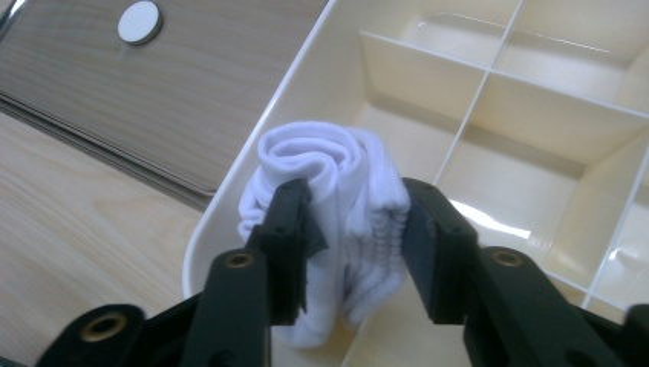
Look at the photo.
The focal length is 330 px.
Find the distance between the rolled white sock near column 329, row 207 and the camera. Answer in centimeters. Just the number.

9

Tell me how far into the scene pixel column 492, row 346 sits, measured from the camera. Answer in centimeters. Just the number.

6

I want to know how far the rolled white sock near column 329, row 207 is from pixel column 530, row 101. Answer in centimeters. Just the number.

10

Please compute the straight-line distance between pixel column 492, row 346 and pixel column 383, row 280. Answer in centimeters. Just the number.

4

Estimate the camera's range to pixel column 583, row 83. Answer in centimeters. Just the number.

16

